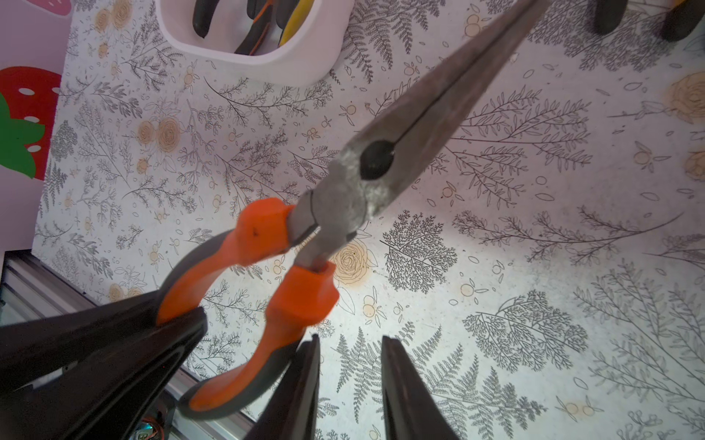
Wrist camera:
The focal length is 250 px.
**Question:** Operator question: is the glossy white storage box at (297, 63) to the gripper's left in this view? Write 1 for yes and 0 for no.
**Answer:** 1

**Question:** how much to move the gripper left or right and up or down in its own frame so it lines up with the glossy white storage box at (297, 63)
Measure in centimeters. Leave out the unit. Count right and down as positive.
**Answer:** [-4.0, -10.1]

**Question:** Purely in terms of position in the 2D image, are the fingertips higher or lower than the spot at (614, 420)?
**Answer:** higher

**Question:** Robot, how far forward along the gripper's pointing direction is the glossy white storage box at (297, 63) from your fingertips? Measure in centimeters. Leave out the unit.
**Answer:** 15.5

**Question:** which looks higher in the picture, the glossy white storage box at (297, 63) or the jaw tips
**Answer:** the glossy white storage box at (297, 63)

